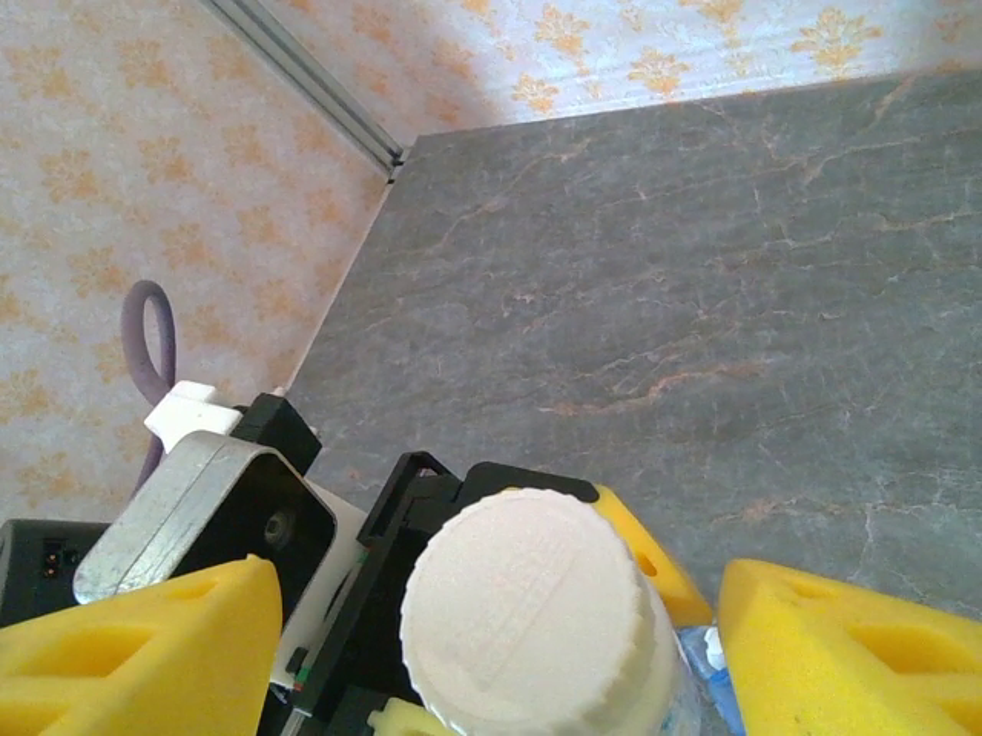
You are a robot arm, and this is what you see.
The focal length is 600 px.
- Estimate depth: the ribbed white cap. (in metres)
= 0.092
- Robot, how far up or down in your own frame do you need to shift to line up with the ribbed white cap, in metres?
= 0.004 down
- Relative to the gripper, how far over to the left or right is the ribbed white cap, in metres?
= 0.005 to the right
